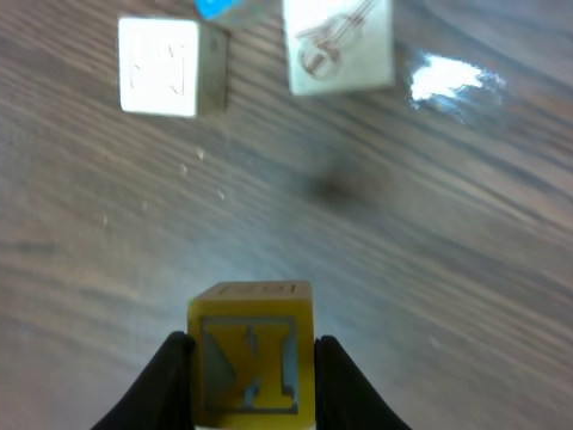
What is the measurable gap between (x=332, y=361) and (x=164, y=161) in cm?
12.3

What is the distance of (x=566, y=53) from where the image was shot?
131 mm

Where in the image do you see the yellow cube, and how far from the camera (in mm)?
[251, 351], 83 mm

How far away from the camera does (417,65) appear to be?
0.459 ft

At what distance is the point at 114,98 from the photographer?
0.166m

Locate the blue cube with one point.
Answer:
(216,8)

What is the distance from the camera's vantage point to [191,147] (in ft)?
0.542

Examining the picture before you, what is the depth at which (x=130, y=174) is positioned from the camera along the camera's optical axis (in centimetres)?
17.5

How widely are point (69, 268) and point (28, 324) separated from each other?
0.174ft

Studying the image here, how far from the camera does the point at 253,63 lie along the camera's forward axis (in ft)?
0.494

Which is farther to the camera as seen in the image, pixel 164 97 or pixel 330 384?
pixel 164 97

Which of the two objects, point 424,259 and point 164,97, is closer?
point 164,97

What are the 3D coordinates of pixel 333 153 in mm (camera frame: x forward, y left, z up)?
(154, -18, 24)

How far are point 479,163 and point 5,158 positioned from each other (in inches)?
8.49

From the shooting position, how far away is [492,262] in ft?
0.507

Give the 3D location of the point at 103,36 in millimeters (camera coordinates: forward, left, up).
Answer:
(159, 78, 76)

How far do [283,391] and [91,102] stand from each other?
151 millimetres

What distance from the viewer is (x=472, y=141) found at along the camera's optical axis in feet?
0.471

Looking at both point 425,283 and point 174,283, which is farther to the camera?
point 174,283
